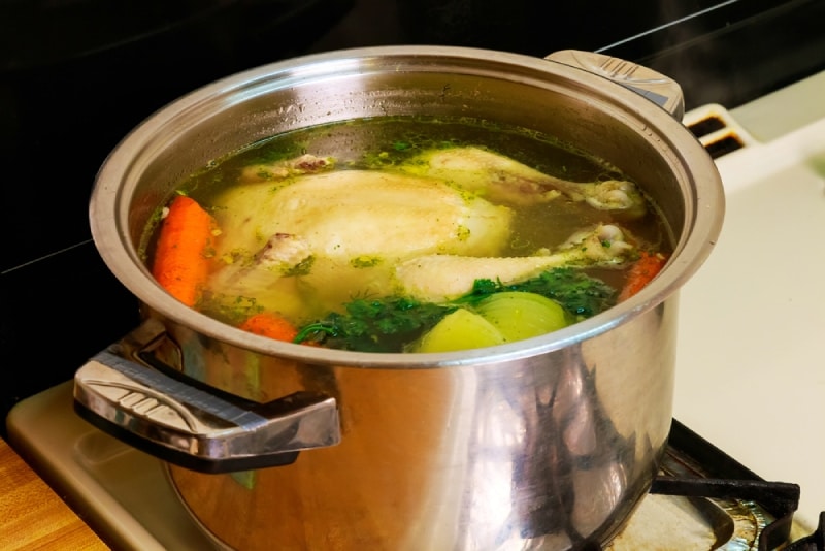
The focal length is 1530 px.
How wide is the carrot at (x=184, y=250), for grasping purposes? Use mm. 22 mm
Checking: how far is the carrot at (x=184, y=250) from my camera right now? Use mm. 706 mm
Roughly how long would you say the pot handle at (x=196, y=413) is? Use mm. 100 mm
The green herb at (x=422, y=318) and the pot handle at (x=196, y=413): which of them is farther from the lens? The green herb
